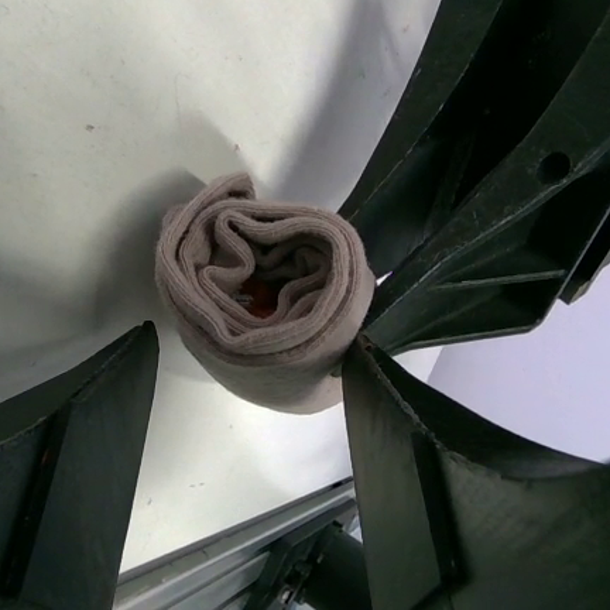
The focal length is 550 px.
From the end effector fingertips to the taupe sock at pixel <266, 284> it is 0.021 metres.
